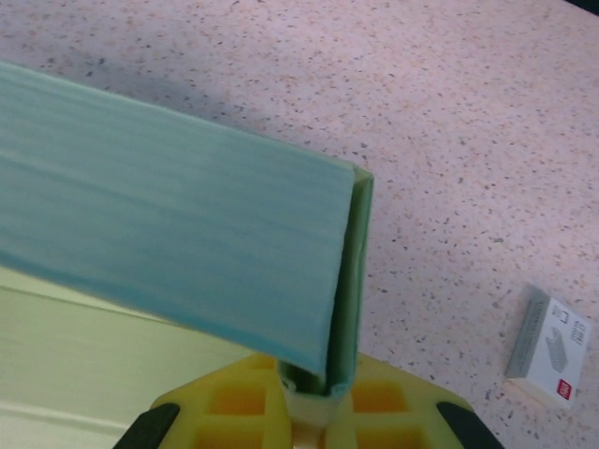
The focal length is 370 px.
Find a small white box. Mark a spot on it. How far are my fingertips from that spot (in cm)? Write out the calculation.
Where the fingertips would meet: pixel (306, 364), depth: about 9.3 cm
Small white box: pixel (547, 355), depth: about 20.2 cm
Ahead = object depth - fingertip depth = 20.2 - 9.3 = 10.9 cm
Right of the fingertips: about 13.6 cm
Down from the fingertips: about 3.7 cm
Distance = sqrt(ahead^2 + right^2 + down^2) = sqrt(10.9^2 + 13.6^2 + 3.7^2) = 17.8 cm
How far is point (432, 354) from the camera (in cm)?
20.4
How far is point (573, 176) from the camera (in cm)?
27.7
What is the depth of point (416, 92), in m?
0.270
